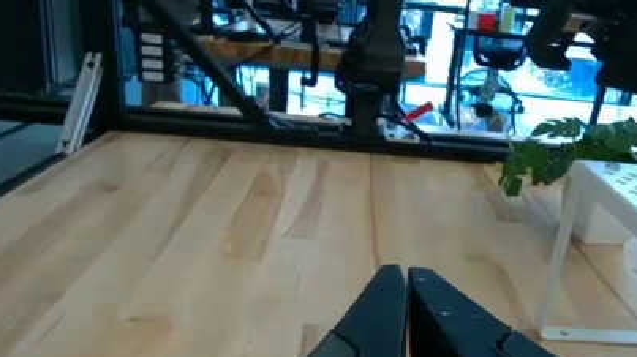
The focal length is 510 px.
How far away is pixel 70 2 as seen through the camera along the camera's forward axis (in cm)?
81.5

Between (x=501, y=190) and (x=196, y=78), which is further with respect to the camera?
(x=196, y=78)

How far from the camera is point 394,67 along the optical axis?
2.317ft

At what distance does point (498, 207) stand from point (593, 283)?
168 millimetres

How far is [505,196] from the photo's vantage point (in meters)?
0.636

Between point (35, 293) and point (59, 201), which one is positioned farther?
point (59, 201)

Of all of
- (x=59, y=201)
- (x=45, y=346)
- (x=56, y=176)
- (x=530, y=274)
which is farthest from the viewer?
(x=56, y=176)

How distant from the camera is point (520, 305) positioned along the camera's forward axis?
0.412 metres

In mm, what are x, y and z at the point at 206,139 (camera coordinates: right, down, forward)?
(-160, -55, 773)

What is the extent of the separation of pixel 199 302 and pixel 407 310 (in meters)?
0.334

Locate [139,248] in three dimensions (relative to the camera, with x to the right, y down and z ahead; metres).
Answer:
(-0.156, 0.063, 0.468)

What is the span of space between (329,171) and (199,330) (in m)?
0.353

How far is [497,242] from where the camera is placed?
0.516 metres

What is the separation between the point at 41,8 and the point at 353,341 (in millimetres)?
902

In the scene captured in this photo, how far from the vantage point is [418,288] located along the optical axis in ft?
0.301

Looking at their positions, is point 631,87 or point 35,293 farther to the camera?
point 35,293

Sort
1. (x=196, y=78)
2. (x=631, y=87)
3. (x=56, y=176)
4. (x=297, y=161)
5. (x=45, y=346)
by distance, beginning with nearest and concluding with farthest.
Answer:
1. (x=631, y=87)
2. (x=45, y=346)
3. (x=56, y=176)
4. (x=297, y=161)
5. (x=196, y=78)

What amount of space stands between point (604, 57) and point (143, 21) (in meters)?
0.644

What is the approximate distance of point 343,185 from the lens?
2.090 feet

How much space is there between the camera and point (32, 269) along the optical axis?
42.6 cm

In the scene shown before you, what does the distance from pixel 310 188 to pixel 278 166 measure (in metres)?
0.081

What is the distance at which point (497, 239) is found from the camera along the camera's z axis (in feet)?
1.718

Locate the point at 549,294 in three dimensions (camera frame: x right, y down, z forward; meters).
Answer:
(0.172, 0.087, 0.366)
